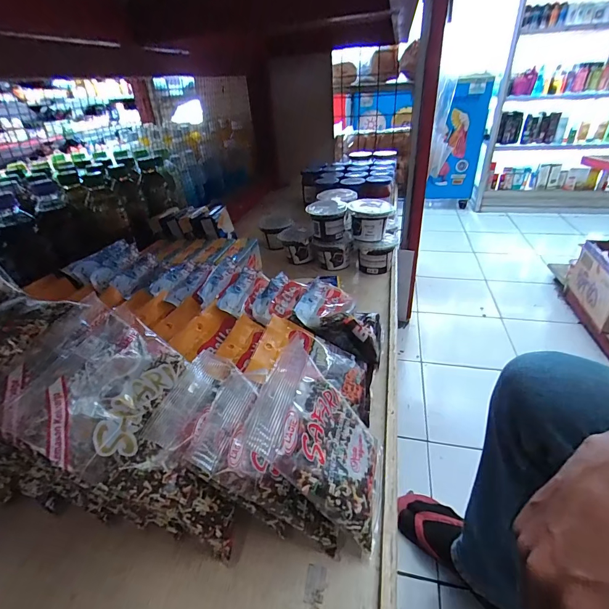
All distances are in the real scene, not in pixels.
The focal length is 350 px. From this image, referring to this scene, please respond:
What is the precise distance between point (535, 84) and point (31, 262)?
7.890ft

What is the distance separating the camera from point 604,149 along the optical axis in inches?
74.10

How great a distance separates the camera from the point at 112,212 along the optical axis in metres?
0.545

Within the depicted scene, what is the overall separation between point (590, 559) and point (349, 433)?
6.51 inches

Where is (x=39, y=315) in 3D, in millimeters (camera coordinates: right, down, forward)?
(-206, 8, 274)

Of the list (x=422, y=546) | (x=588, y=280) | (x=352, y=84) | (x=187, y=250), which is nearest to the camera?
(x=187, y=250)

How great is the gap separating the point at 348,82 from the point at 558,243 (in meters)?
1.455

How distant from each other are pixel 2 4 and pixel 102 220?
2.833ft

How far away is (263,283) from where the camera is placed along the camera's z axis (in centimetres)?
46.3

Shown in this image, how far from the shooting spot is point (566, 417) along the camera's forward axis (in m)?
0.342

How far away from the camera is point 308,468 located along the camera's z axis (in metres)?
0.222

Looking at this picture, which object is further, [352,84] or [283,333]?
[352,84]

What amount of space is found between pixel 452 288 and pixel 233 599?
149.6 cm

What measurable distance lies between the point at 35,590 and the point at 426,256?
1710 millimetres

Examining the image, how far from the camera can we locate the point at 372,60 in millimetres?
1076

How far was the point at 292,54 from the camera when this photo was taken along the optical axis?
34.85 inches

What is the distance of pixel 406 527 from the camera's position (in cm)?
69.7

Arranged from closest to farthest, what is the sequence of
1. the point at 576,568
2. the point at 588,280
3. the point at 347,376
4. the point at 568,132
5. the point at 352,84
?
1. the point at 576,568
2. the point at 347,376
3. the point at 352,84
4. the point at 588,280
5. the point at 568,132

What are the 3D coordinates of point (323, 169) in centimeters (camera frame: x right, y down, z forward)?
(4.9, -33.7, 88.1)

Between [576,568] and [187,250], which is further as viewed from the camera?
[187,250]

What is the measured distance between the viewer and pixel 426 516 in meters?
0.695

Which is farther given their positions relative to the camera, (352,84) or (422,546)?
(352,84)

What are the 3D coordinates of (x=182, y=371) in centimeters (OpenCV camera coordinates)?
(-10.1, 5.6, 29.2)
